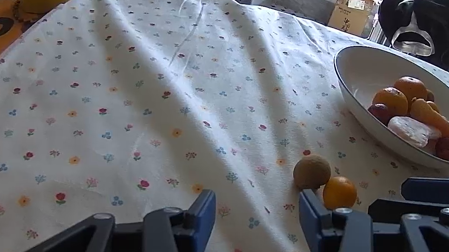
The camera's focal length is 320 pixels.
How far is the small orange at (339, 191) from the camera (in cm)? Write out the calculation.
Actual size ~ 2.5 cm
Opposite edges: (322, 194), (356, 190)
Size in pixels = sqrt((356 - 322)**2 + (194 - 190)**2) = 34 px
Distance from the camera = focal length * actual size / size in pixels = 320 * 2.5 / 34 = 23.5 cm
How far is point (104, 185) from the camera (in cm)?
18.7
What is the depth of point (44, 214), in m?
0.156
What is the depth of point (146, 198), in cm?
19.0
